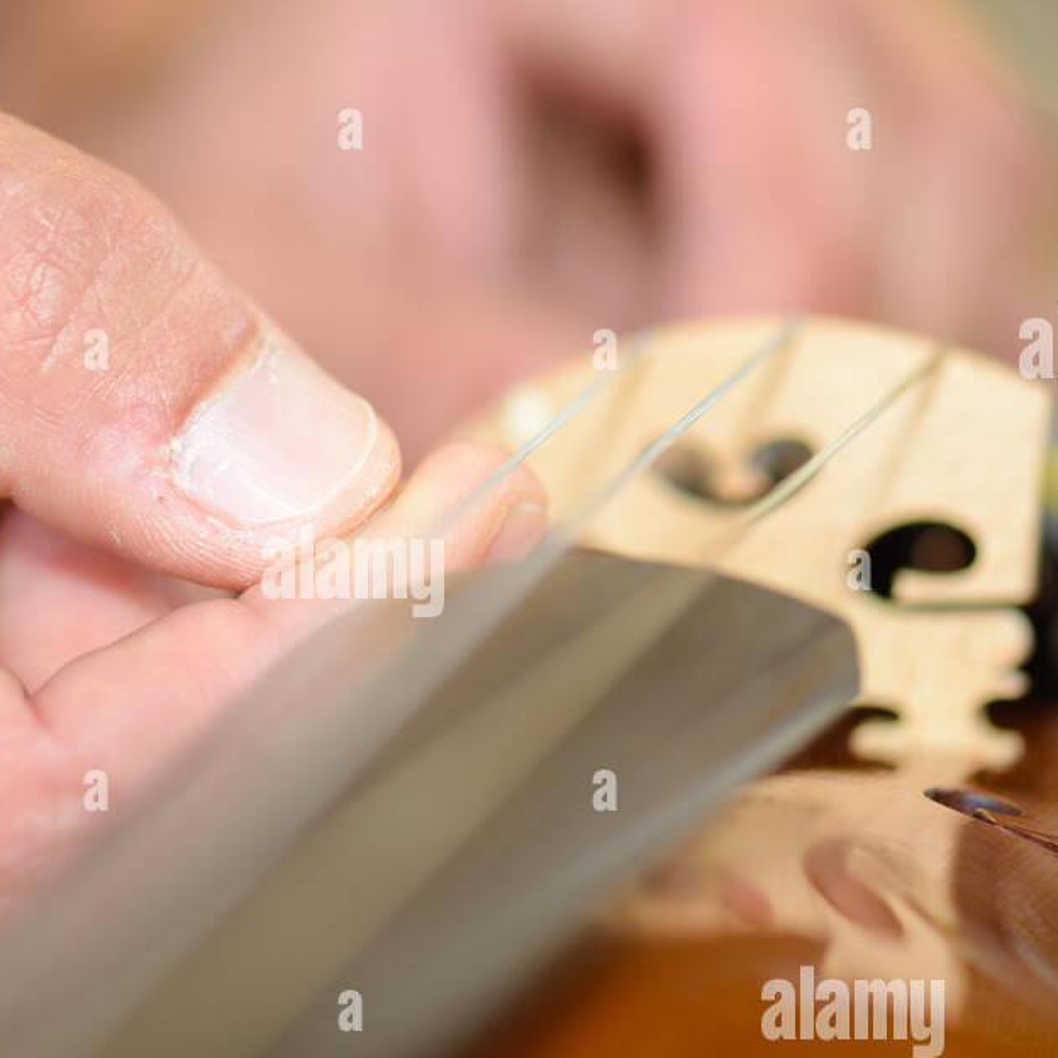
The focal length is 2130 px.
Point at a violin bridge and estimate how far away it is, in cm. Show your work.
Position in the image: (828, 504)
Opposite edges: (575, 361), (1030, 631)
Apparent span = √((1030 − 575)² + (631 − 361)²) = 529 px
Actual span ≈ 3.8 cm
Depth = focal length × actual span ÷ apparent span = 2130 × 3.8 ÷ 529 = 15.3 cm
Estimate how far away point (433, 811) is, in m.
0.115
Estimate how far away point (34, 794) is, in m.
0.119
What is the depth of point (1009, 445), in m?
0.153
